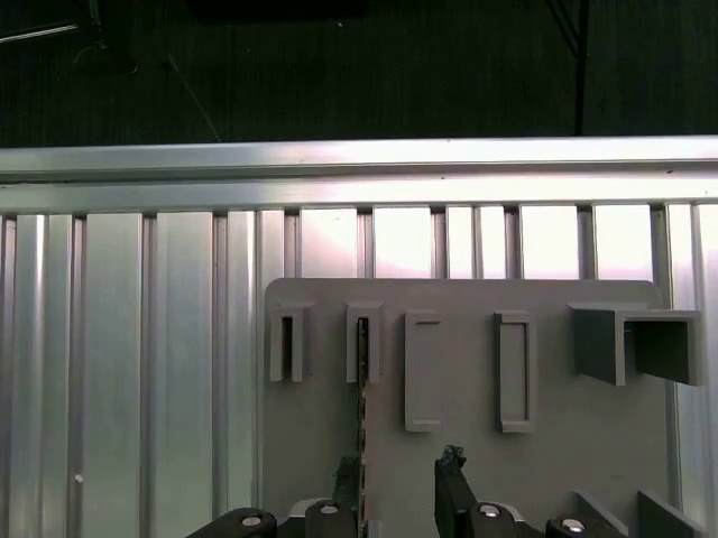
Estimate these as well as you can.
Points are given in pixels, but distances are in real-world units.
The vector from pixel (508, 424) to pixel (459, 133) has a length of 929 mm.
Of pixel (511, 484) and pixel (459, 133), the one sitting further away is pixel (459, 133).
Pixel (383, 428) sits 229 mm from the camera.
